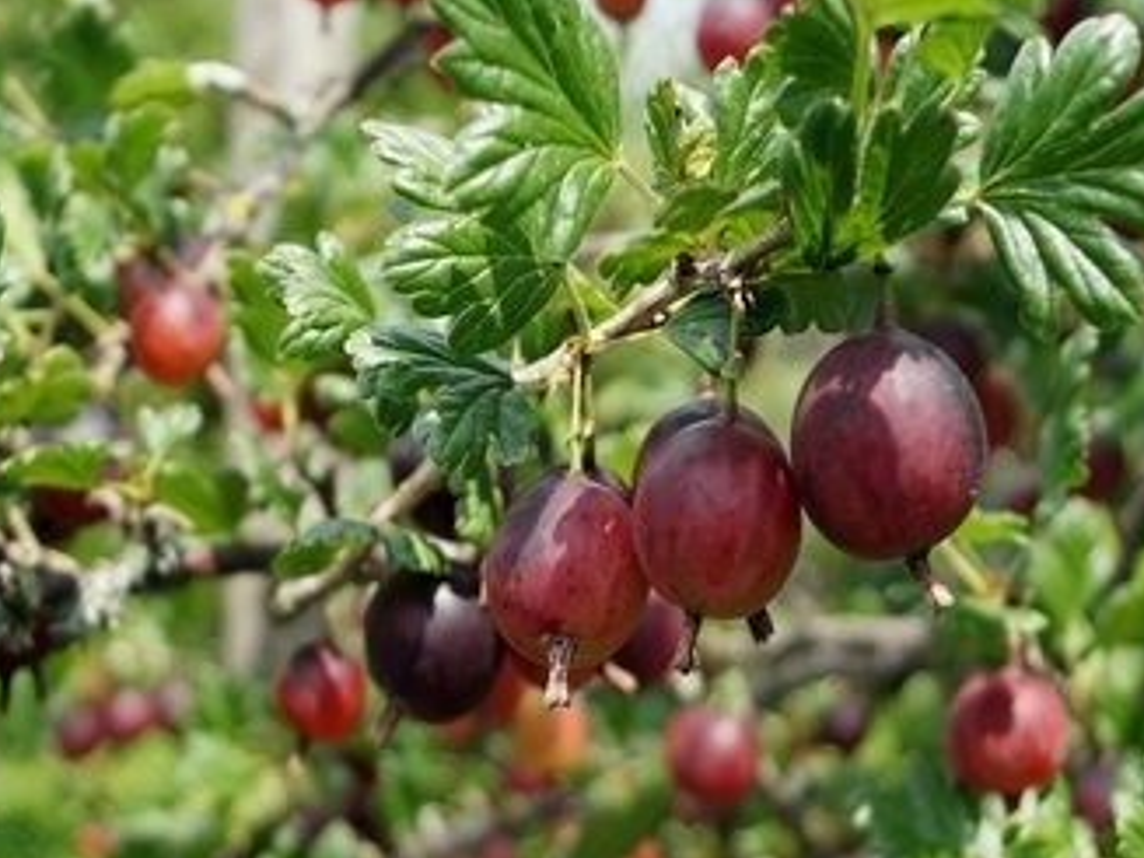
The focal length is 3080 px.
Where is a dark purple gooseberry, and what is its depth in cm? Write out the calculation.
Pixel: (886, 450)
Edge pixels: (876, 330), (939, 600)
Size in pixels = √((939 − 876)² + (600 − 330)²) = 277 px
Real size ≈ 2.5 cm
Depth = focal length × real size ÷ size in pixels = 3080 × 2.5 ÷ 277 = 27.8 cm
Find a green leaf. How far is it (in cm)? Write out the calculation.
Pixel: (1086, 173)
Edge pixels: (1040, 327), (1110, 15)
Size in pixels = √((1110 − 1040)² + (327 − 15)²) = 320 px
Real size ≈ 2.9 cm
Depth = focal length × real size ÷ size in pixels = 3080 × 2.9 ÷ 320 = 27.9 cm
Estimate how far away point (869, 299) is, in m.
0.294
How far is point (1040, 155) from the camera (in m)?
0.286
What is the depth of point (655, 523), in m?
0.278
